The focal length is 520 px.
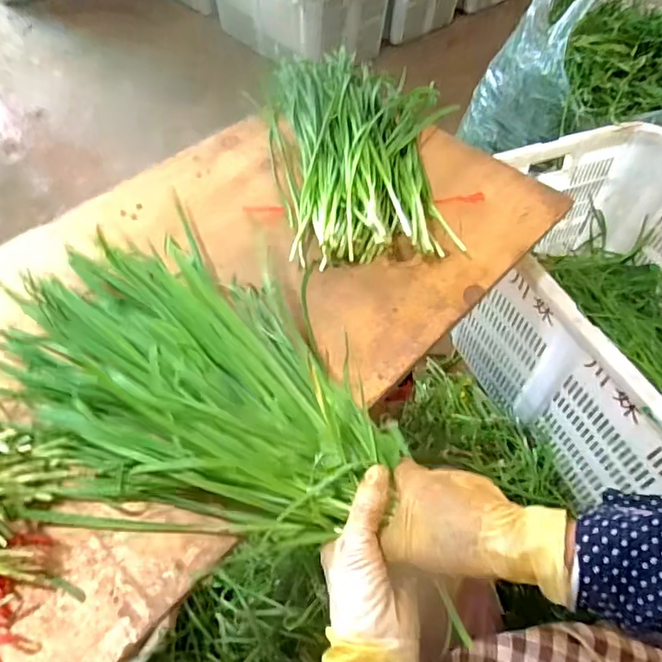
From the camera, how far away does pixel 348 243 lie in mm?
605

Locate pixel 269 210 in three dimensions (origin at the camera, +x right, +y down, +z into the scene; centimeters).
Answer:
(-7.9, -15.5, 66.5)

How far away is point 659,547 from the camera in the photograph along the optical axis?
0.272 metres

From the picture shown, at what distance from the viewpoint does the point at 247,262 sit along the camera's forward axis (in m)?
0.595

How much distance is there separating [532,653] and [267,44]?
212.1cm

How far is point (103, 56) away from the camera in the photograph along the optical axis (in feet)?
7.555

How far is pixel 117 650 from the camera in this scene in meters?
0.382

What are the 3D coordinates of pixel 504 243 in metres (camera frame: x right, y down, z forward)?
(0.218, -0.110, 0.652)

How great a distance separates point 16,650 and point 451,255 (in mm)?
560

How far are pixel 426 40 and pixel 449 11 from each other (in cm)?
16.0

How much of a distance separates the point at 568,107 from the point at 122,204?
1.026 meters

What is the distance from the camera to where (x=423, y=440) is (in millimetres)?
718

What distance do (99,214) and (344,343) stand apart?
0.369 metres

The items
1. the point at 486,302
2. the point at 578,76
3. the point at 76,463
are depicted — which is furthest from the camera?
the point at 578,76

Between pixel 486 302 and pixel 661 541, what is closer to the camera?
pixel 661 541

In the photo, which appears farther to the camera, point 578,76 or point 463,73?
point 463,73

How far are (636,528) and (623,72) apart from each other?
1.277 metres

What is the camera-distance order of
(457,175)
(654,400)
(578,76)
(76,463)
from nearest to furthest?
(76,463) → (654,400) → (457,175) → (578,76)

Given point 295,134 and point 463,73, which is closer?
point 295,134

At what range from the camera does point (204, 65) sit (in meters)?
2.066

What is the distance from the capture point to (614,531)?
11.16 inches

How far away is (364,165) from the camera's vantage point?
635mm

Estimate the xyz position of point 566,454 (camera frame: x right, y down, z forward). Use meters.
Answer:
(0.373, 0.196, 0.821)
